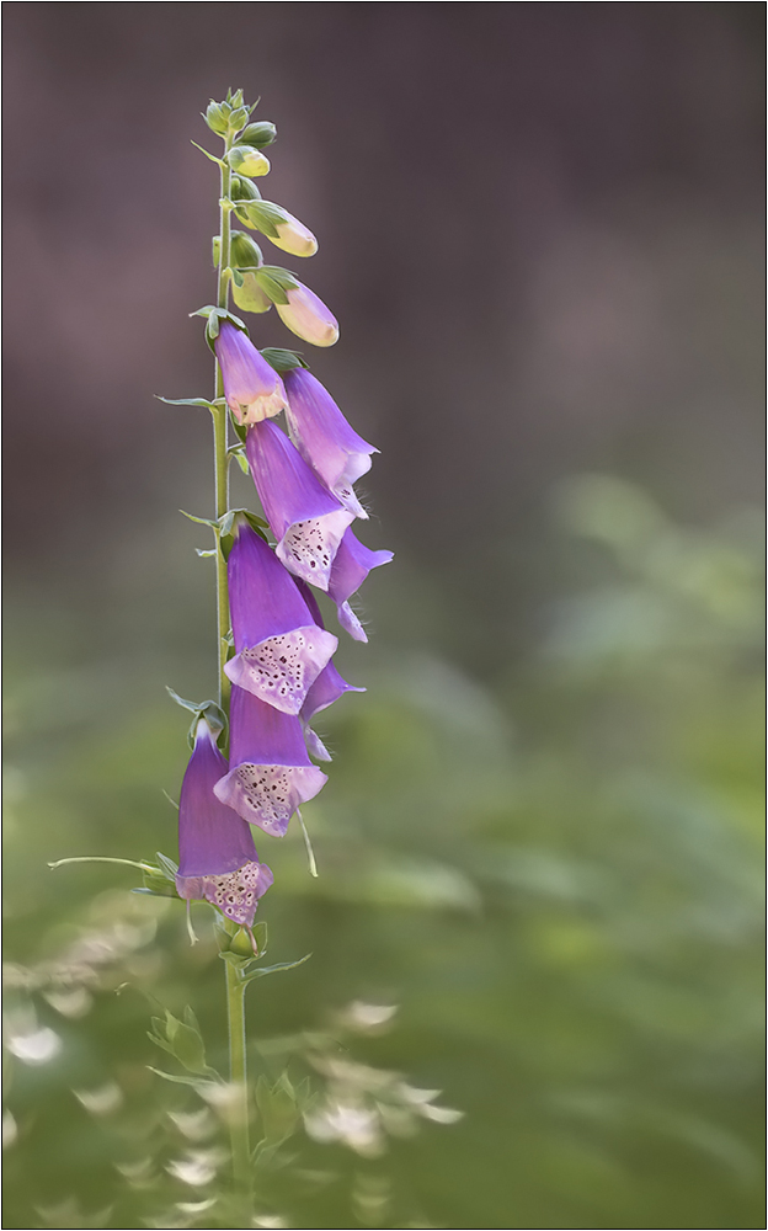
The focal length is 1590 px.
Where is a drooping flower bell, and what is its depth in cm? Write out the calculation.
Location: (216, 841)
Edge pixels: (201, 718), (235, 922)
Span in pixels = √((235 − 201)² + (922 − 718)²) = 207 px
Actual span ≈ 4.9 cm
Depth = focal length × actual span / span in pixels = 1590 × 4.9 / 207 = 37.6 cm
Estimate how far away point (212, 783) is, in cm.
37.9
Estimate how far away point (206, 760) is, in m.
0.38
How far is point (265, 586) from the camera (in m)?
0.37
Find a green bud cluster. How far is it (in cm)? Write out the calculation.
Location: (255, 211)
Edge pixels: (228, 90), (294, 331)
Span in pixels = √((294 − 228)² + (331 − 90)²) = 250 px
Actual span ≈ 5.9 cm
Depth = focal length × actual span / span in pixels = 1590 × 5.9 / 250 = 37.5 cm
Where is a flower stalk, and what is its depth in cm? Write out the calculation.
Location: (220, 627)
Edge pixels: (228, 139), (250, 1203)
Span in pixels = √((250 − 228)² + (1203 − 139)²) = 1064 px
Actual span ≈ 25.5 cm
Depth = focal length × actual span / span in pixels = 1590 × 25.5 / 1064 = 38.1 cm
